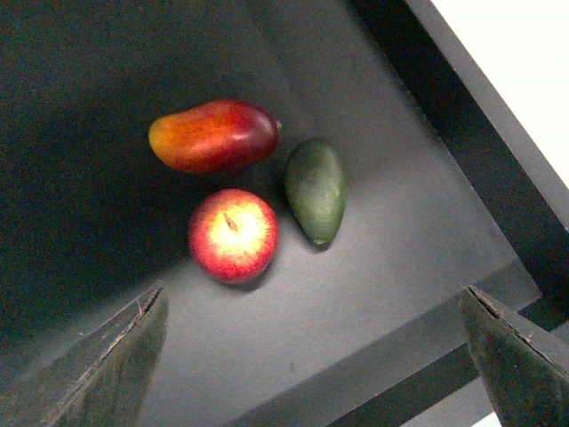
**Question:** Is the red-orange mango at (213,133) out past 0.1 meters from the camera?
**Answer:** Yep

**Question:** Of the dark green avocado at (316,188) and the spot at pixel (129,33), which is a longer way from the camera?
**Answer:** The spot at pixel (129,33)

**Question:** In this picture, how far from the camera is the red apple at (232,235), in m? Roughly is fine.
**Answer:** 0.27 meters

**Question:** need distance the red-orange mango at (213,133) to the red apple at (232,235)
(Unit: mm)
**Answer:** 104 millimeters

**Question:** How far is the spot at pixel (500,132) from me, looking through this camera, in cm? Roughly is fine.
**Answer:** 32 centimeters

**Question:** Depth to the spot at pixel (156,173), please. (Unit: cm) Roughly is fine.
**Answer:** 35 centimeters

